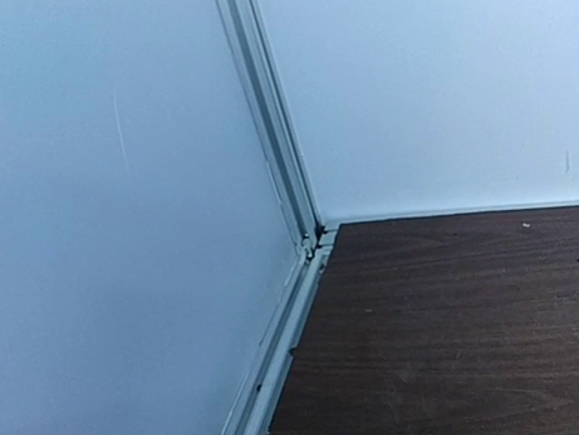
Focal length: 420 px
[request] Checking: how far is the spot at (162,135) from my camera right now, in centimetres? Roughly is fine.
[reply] 30 cm
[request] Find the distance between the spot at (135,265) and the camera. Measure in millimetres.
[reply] 256 mm
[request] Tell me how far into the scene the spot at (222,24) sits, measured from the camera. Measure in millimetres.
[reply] 395 mm
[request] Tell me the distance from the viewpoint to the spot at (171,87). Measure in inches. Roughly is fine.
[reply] 12 in
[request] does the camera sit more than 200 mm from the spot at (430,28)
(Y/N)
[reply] Y
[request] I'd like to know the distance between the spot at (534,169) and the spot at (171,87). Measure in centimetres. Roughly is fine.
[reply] 37 cm
